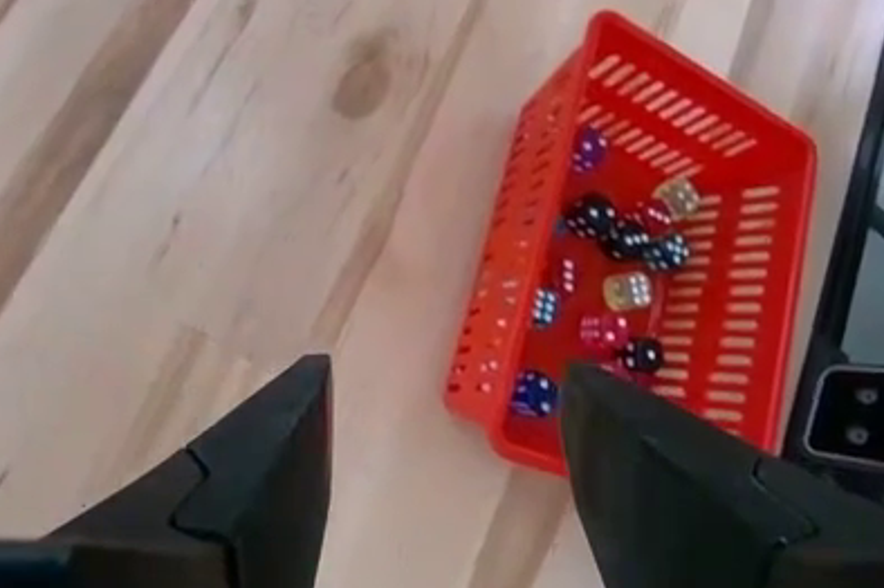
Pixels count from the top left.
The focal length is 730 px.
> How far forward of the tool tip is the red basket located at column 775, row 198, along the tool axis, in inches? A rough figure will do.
The fingertips would draw even with the red basket located at column 775, row 198 after a forward move of 7 inches.
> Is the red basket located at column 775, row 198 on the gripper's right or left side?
To grasp the red basket located at column 775, row 198, the jaws have to slide right.
